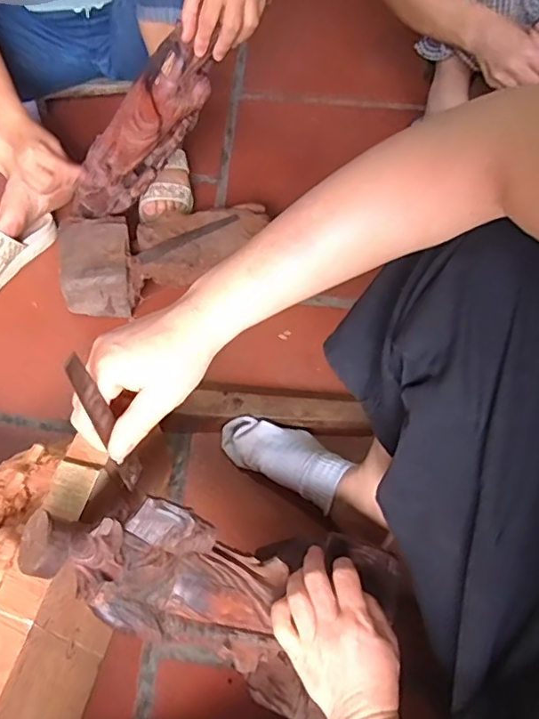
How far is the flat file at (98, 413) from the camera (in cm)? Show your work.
Endpoints: (67, 359), (136, 489)
Actual size ≈ 10.3 cm
Apparent size = √((136 - 67)² + (489 - 359)²) = 147 px
Focal length ≈ 550 px
Depth = focal length × actual size / apparent size = 550 × 10.3 / 147 = 38.5 cm
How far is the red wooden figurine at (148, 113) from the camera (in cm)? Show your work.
Endpoints: (187, 44), (72, 216)
Actual size ≈ 29.1 cm
Apparent size = √((187 - 72)² + (216 - 44)²) = 207 px
Depth = focal length × actual size / apparent size = 550 × 29.1 / 207 = 77.3 cm
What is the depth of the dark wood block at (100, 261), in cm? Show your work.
Endpoints: (95, 219), (95, 316)
Actual size ≈ 14.9 cm
Apparent size = 316 - 219 = 97 px
Depth = focal length × actual size / apparent size = 550 × 14.9 / 97 = 84.5 cm
